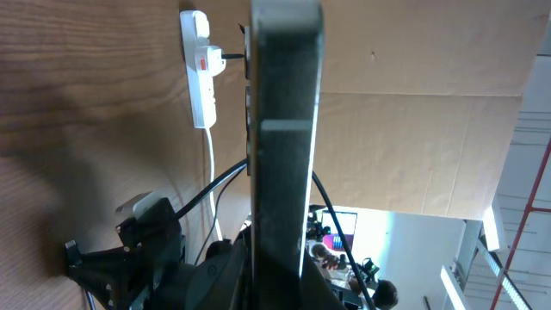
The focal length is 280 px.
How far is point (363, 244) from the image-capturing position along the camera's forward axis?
3689 millimetres

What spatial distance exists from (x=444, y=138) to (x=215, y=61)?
0.73 m

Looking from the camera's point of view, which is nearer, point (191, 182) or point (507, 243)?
point (191, 182)

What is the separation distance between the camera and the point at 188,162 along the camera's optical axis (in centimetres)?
53.2

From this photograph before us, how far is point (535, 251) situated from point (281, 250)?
4.13 m

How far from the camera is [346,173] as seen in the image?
967 millimetres

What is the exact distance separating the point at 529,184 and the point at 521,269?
0.99 meters

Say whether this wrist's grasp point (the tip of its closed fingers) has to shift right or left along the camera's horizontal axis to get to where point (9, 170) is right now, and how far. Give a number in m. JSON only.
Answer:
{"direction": "left", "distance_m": 0.226}

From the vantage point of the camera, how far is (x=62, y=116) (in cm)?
27.7

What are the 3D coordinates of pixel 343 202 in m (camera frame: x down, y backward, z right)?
(0.171, -1.015, 0.241)

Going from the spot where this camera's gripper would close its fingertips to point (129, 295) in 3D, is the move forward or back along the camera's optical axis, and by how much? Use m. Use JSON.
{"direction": "forward", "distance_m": 0.157}

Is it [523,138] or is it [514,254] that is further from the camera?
[514,254]

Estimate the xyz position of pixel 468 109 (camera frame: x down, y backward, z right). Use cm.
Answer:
(-13.3, -80.7, 55.7)

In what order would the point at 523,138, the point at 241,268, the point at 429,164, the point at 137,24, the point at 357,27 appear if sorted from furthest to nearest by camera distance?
the point at 523,138 → the point at 429,164 → the point at 357,27 → the point at 137,24 → the point at 241,268

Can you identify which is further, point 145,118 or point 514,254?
point 514,254

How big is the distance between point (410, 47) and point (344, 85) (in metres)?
0.21

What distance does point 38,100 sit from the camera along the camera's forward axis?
0.830ft

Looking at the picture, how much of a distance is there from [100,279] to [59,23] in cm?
25.2

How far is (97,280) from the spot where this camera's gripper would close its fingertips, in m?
0.27

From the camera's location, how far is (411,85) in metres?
0.82

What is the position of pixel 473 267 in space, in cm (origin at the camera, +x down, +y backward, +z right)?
(136.7, -338.0, 239.0)

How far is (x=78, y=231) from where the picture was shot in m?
0.30

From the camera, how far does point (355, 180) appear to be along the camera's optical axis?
970mm

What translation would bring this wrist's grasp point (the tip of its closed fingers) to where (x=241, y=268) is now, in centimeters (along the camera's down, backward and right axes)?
(-0.4, 2.2, -0.8)

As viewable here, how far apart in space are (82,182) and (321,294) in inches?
12.98

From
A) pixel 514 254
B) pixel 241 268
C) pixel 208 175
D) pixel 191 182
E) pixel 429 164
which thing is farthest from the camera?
pixel 514 254

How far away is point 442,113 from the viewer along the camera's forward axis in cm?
82.7
